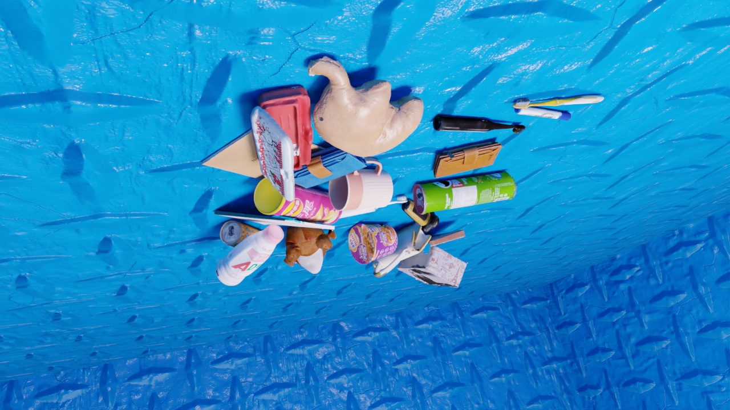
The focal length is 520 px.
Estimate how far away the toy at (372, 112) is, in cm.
77.4
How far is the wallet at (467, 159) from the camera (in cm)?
109.1
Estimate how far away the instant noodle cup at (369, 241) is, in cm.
140.8
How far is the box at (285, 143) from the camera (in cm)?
80.1
